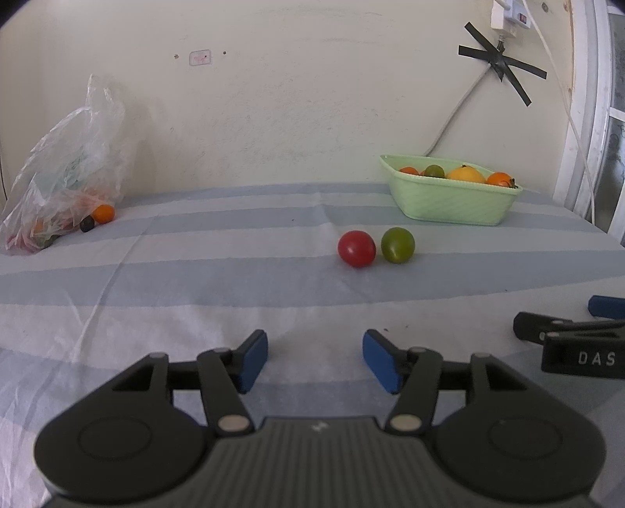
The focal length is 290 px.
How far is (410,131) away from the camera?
1.396 feet

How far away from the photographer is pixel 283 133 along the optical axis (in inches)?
16.13

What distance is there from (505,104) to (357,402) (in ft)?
1.843

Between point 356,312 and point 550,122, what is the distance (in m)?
0.622

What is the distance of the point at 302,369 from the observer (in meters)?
0.151

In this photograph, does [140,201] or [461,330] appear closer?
[461,330]

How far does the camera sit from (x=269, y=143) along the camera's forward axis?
1.366 feet

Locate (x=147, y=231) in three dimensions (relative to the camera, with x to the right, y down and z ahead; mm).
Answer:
(-202, -44, 294)

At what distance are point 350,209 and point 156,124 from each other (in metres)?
0.336

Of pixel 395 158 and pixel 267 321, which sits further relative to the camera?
pixel 395 158

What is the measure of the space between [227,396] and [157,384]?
21 mm

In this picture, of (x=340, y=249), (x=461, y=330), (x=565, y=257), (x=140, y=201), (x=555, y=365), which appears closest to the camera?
(x=555, y=365)

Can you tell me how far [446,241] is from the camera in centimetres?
27.3

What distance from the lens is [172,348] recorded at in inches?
6.20

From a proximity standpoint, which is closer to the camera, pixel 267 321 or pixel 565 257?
pixel 267 321

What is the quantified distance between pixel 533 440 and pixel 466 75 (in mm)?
530

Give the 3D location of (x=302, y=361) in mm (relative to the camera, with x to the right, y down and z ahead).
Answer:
(-10, 52, 156)

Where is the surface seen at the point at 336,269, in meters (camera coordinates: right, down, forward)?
(0.012, 0.001, 0.229)

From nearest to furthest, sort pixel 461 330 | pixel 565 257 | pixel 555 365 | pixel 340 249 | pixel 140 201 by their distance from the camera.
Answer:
1. pixel 555 365
2. pixel 461 330
3. pixel 340 249
4. pixel 565 257
5. pixel 140 201

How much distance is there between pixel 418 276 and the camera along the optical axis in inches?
8.77

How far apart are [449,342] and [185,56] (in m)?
0.483

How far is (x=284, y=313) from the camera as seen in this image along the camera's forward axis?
18.8cm

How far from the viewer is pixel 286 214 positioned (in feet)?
1.062
